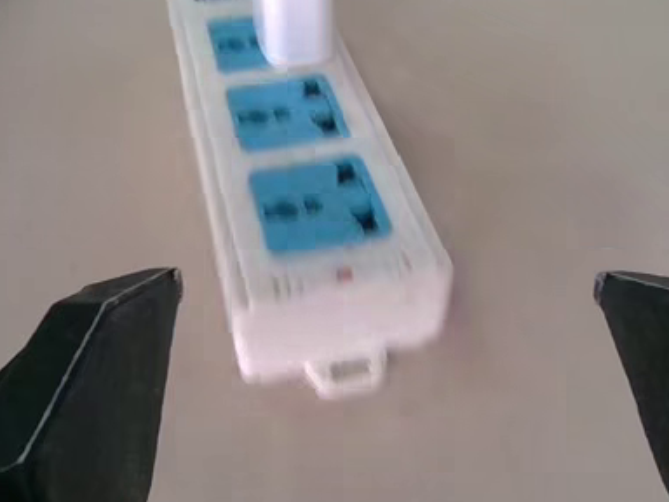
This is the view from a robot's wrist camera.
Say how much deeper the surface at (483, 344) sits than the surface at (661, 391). 105mm
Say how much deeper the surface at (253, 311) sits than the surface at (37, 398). 94mm
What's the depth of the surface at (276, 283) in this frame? 162mm
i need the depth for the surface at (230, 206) 179mm
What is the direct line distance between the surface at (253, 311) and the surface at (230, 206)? 34mm
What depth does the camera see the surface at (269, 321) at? 162mm
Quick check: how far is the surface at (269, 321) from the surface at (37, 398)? 98mm
